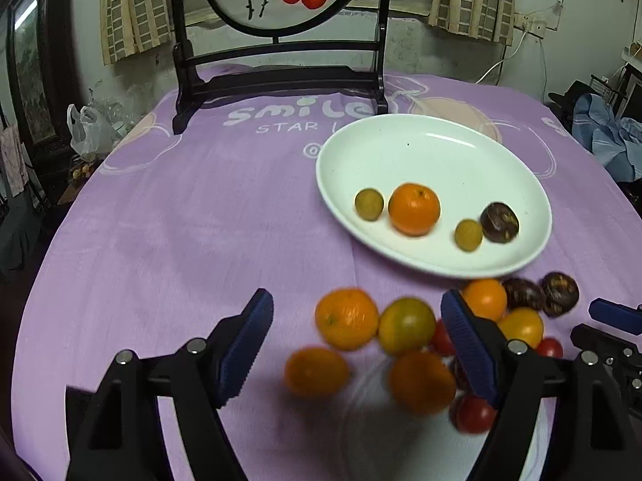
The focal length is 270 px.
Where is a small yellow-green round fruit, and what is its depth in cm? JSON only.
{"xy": [369, 203], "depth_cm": 23.2}
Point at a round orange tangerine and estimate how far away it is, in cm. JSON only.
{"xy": [414, 208], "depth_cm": 22.0}
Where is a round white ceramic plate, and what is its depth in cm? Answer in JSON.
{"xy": [525, 186], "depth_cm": 28.4}
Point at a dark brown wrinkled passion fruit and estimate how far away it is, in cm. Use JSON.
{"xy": [499, 222], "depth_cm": 23.1}
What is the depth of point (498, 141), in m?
0.38
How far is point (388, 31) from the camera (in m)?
0.86
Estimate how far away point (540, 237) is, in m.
0.22
